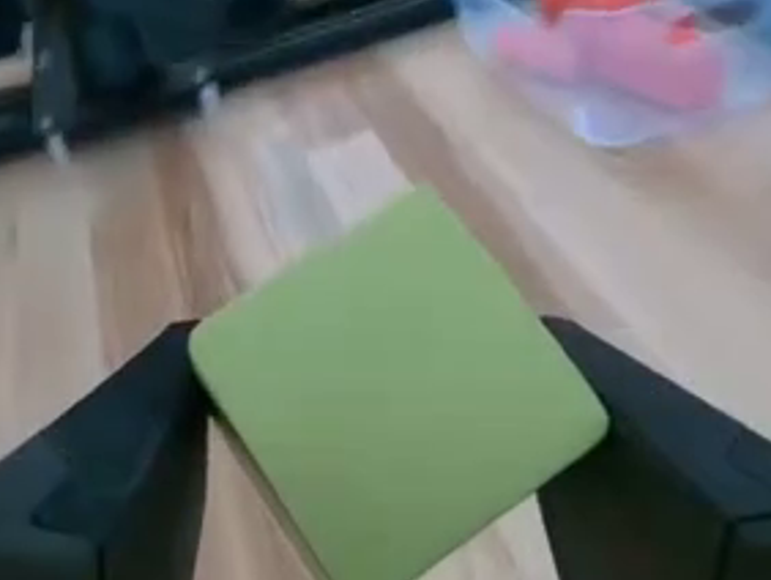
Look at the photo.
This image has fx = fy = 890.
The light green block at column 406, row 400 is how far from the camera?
approximately 81 millimetres

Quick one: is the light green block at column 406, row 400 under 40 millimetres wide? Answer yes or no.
yes

